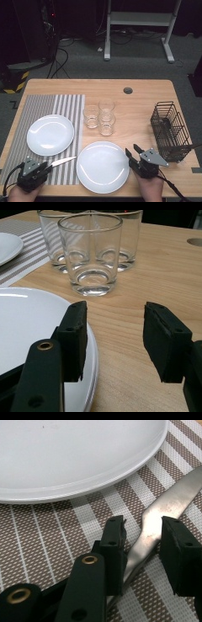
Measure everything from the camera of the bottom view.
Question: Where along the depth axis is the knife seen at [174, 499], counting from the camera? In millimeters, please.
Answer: Estimated at 110 mm.

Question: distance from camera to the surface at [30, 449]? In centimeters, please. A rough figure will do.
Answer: Somewhere near 16 cm.

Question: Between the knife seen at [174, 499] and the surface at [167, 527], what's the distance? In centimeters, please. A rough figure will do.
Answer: Straight line: 3 cm.

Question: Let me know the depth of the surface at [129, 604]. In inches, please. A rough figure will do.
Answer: Estimated at 4 in.

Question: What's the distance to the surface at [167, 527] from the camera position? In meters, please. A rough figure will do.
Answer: Close to 0.08 m.

